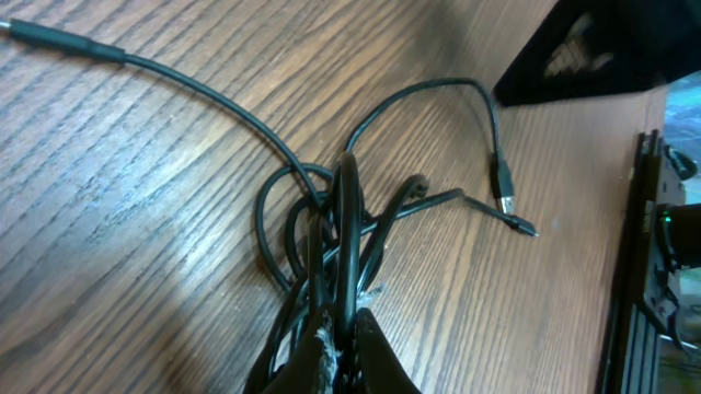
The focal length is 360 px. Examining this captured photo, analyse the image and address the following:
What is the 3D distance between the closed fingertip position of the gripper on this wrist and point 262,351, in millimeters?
84

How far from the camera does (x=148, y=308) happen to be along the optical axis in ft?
0.47

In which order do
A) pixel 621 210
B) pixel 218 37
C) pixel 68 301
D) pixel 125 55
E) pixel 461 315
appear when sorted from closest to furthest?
pixel 68 301
pixel 125 55
pixel 218 37
pixel 461 315
pixel 621 210

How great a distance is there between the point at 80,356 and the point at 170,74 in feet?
0.39

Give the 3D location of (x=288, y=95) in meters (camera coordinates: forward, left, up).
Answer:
(0.194, 0.034, 0.056)

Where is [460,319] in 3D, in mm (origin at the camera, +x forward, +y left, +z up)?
(236, -73, -81)

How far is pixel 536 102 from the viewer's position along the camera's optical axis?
217 millimetres

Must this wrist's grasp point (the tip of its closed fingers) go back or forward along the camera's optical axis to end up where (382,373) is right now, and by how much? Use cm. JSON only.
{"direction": "back", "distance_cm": 3.5}

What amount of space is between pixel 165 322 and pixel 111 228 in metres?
0.04

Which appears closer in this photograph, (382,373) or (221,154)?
(382,373)

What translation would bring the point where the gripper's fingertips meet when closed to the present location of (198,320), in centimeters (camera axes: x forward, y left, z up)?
(5.7, 6.5, -1.9)

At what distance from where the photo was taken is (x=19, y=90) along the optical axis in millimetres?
133

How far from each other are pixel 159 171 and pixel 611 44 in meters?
0.22

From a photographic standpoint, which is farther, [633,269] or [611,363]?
[633,269]

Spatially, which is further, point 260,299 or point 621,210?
point 621,210

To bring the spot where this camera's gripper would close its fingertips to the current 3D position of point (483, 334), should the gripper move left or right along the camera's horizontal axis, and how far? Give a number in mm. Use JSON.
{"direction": "right", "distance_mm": 92}

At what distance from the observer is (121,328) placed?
137 mm

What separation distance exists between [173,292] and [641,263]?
1.359 feet

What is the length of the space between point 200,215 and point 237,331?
55 millimetres

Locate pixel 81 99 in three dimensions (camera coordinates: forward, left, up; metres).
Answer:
(0.143, 0.109, 0.040)

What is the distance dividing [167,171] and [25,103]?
53mm

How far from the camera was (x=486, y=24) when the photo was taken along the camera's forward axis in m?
0.31

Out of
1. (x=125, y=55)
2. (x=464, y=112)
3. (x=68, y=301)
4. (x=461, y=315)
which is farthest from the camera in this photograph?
(x=464, y=112)

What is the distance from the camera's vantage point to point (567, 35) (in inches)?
7.41

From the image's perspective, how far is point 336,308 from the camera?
0.09 m

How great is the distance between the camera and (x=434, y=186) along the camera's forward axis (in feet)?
0.80

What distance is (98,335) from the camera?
0.13m
